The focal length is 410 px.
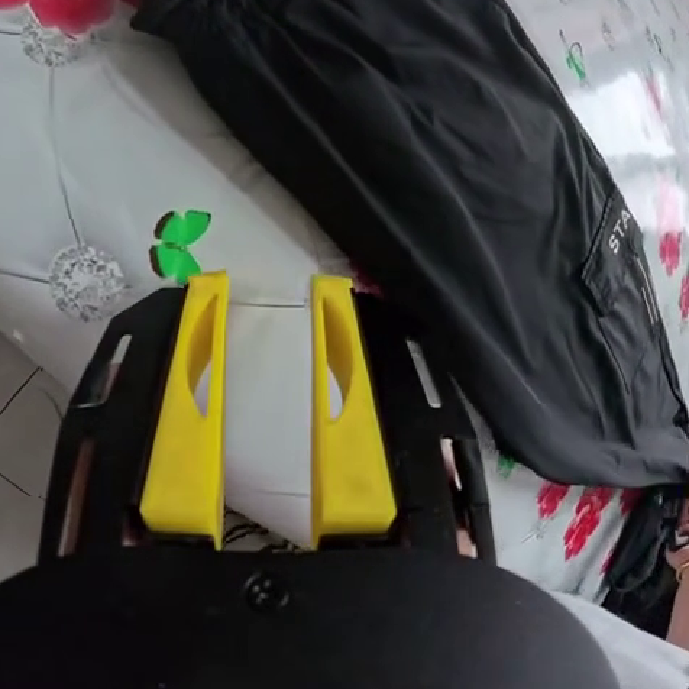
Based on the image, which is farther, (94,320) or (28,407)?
(28,407)

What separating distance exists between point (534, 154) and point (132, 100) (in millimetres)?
248

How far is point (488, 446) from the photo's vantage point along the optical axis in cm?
30.7

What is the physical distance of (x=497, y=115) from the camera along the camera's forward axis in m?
0.215

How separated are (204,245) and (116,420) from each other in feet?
0.367

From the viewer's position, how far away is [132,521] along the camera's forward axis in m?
0.061

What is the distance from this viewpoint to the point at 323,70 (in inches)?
5.69

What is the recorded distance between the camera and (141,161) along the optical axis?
0.145 m

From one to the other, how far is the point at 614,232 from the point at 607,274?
0.133 feet

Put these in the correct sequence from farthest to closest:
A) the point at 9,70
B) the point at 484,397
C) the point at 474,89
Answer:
the point at 484,397 > the point at 474,89 > the point at 9,70

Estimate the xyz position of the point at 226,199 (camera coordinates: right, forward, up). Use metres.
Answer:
(-0.052, 0.167, 0.064)

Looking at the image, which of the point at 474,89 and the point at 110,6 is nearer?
the point at 110,6

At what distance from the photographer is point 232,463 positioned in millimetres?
198

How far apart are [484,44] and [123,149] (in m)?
0.216

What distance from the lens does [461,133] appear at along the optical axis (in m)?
0.203

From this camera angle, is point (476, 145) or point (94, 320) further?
point (476, 145)

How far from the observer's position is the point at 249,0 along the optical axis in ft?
0.408

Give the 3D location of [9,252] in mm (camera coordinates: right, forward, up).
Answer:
(-136, 126, 33)

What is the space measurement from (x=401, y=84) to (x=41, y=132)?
0.170 metres

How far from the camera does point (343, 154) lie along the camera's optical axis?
165 mm

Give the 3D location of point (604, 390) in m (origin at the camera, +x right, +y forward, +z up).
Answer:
(0.266, 0.377, -0.055)

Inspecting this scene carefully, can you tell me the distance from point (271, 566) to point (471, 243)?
195 mm

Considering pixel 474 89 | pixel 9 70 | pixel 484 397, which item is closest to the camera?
pixel 9 70
